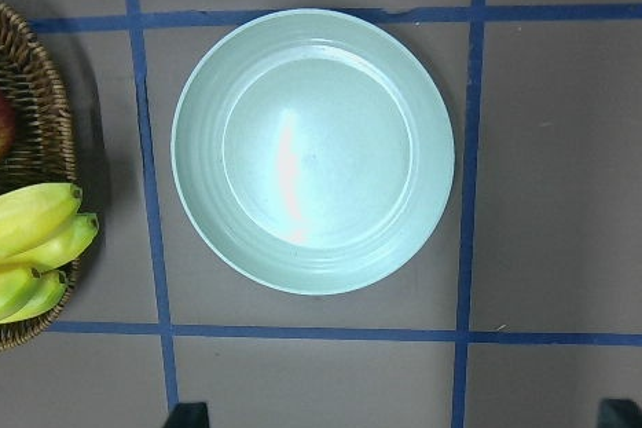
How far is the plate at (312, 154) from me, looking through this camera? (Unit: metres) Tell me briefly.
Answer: In camera coordinates, the plate at (312, 154) has a depth of 0.465 metres.
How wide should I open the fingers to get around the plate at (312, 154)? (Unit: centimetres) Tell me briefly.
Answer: The plate at (312, 154) has a width of 19.7 centimetres.
